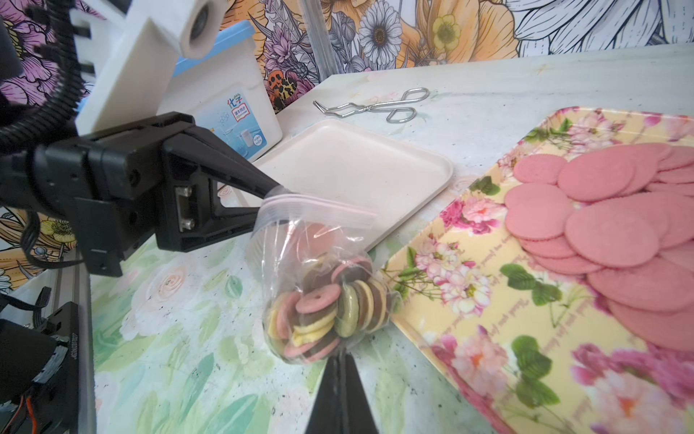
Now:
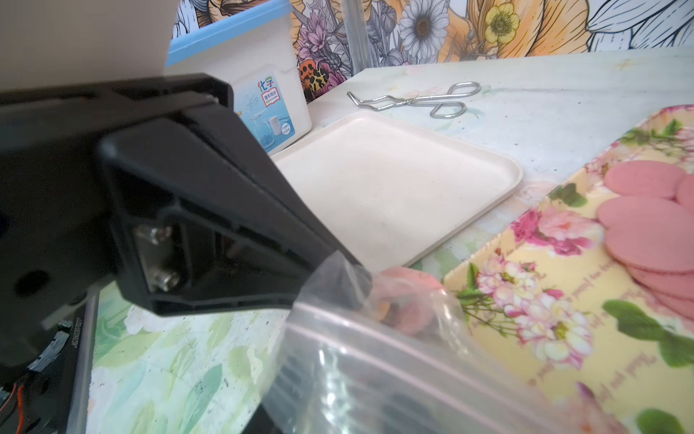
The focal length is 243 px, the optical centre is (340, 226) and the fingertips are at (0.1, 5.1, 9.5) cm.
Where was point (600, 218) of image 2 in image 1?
[506, 203]
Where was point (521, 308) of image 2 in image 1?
[445, 277]
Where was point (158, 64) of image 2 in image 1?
[155, 108]
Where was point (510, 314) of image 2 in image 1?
[437, 283]
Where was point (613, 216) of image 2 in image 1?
[513, 200]
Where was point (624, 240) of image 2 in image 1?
[517, 218]
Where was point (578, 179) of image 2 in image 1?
[492, 172]
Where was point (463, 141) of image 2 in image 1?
[409, 144]
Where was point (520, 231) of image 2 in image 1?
[447, 218]
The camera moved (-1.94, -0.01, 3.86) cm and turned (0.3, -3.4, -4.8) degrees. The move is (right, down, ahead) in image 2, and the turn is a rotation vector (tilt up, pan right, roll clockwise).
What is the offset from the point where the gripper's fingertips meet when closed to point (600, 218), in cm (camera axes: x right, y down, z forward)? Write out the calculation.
In image 1: (506, 203)
Lens distortion: small
Without the rotation = (506, 203) rotated by (-0.3, 3.4, 4.8) degrees = (529, 218)
Disparity in x = 529 - 600 = -71 px
Pixels from centre = 529 - 340 = 189 px
Depth = (focal length · move right - pixels from centre · move ahead) / disparity = (243 · (-1.94) - 189 · 3.86) / (-71) = (-471.42 - 729.54) / (-71) = -1200.96 / (-71) = 16.9 cm
Right of the camera = (x - centre x) · depth / focal length = (600 - 340) · 16.9 / 243 = 18.1 cm
Down from the camera = (y - centre y) · depth / focal length = (218 - 226) · 16.9 / 243 = -0.6 cm
Offset = (right, down, depth) - fingertips = (18.1, -0.6, 16.9) - (0.1, 5.1, 9.5) = (18.0, -5.7, 7.4) cm
Would the fingertips close on that exact spot? no
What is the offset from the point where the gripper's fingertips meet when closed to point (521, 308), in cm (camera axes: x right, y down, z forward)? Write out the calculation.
In image 1: (445, 277)
Lens distortion: small
Without the rotation = (445, 277) rotated by (-0.3, 3.4, 4.8) degrees = (458, 289)
Disparity in x = 458 - 521 = -63 px
Pixels from centre = 458 - 340 = 118 px
Depth = (focal length · move right - pixels from centre · move ahead) / disparity = (243 · (-1.94) - 118 · 3.86) / (-63) = (-471.42 - 455.48) / (-63) = -926.9 / (-63) = 14.7 cm
Right of the camera ≈ 10.9 cm
Down from the camera ≈ 4.6 cm
Offset = (right, down, depth) - fingertips = (10.9, 4.6, 14.7) - (0.1, 5.1, 9.5) = (10.8, -0.5, 5.2) cm
Would the fingertips close on that exact spot? no
